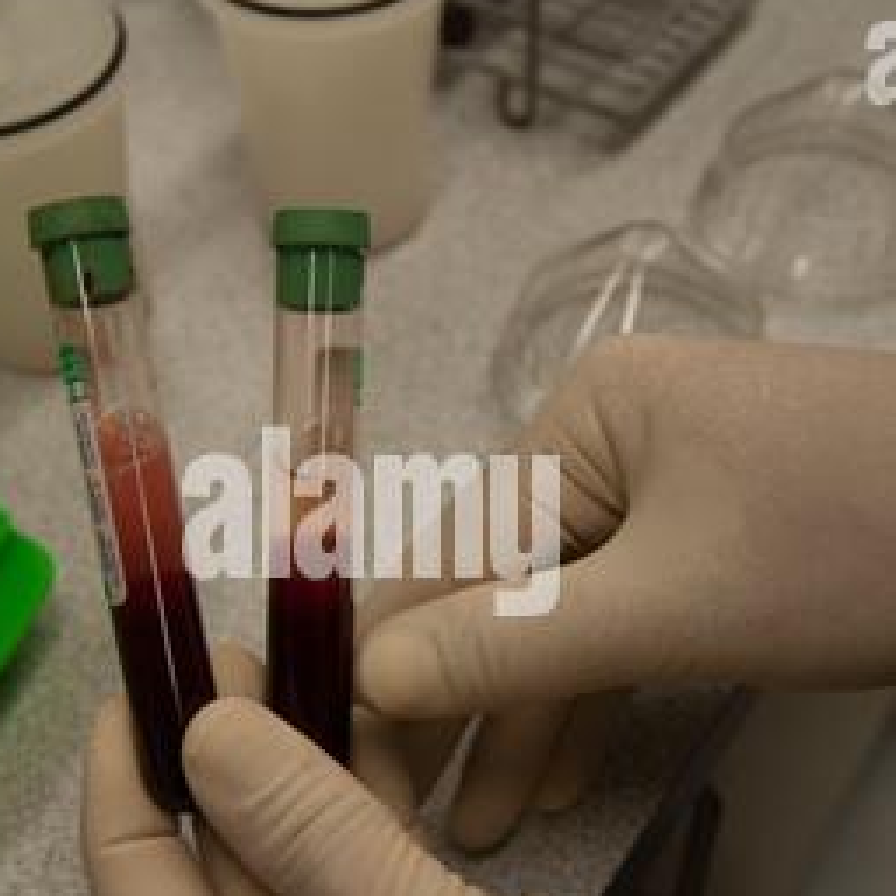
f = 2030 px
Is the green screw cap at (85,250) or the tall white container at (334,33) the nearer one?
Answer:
The green screw cap.
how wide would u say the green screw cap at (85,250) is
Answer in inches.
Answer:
roughly 0.7 in
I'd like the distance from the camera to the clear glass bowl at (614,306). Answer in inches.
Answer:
I'd estimate 21.5 in.
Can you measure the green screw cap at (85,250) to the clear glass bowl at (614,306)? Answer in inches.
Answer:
Looks like 7.5 in.
